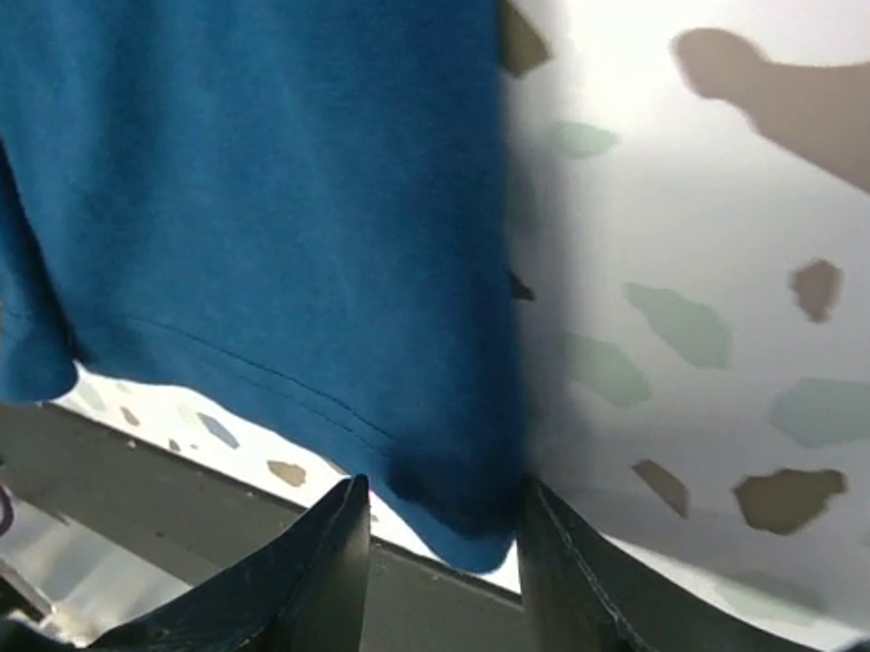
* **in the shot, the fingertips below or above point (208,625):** above
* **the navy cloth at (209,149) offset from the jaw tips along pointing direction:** 2.9 centimeters
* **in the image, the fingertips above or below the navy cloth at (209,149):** below
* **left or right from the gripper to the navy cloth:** left
